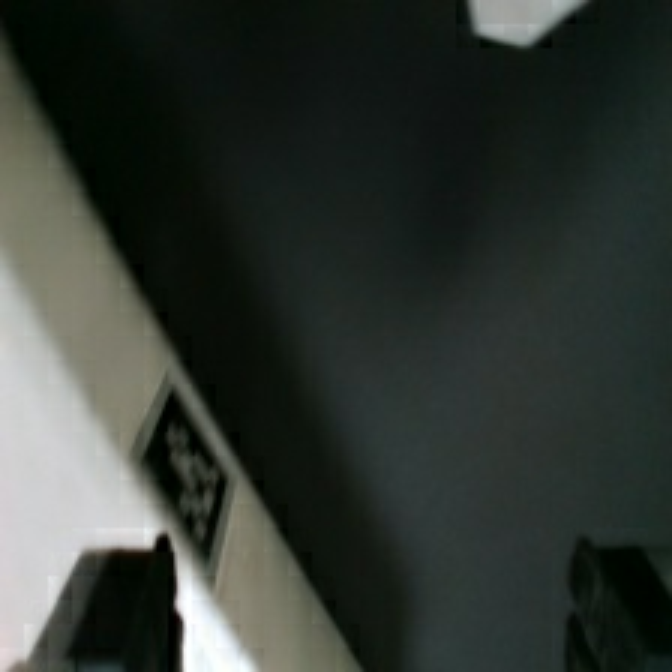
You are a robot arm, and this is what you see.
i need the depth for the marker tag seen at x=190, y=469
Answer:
11.6 cm
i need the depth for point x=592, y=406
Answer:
13.0 cm
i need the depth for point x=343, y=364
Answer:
12.7 cm
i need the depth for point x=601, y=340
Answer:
12.6 cm
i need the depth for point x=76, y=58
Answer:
11.0 cm
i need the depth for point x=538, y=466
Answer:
13.4 cm
